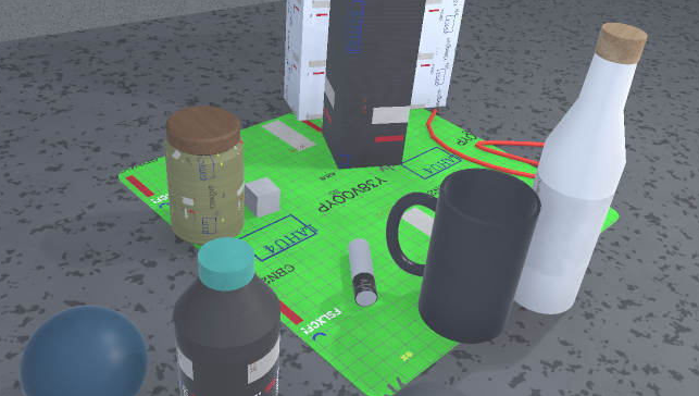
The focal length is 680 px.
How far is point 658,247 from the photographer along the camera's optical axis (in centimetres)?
63.8

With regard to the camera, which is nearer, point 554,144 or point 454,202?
point 554,144

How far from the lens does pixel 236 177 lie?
0.559 meters

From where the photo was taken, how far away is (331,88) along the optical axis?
702mm

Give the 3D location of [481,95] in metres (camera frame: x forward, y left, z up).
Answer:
(0.880, -0.172, 0.134)

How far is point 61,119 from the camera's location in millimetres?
739

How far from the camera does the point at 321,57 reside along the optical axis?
742 mm

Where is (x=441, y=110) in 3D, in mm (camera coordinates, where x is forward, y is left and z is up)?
(834, -114, 108)

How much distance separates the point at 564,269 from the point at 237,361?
0.889ft

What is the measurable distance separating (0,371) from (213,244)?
19.9 cm

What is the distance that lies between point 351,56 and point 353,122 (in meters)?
0.071

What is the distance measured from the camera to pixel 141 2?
275.6 centimetres

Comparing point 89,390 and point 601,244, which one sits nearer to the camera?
point 89,390

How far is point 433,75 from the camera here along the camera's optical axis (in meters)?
0.809

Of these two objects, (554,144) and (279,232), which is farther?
(279,232)

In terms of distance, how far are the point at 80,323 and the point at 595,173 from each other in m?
0.348

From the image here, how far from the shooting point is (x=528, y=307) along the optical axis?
0.551 metres
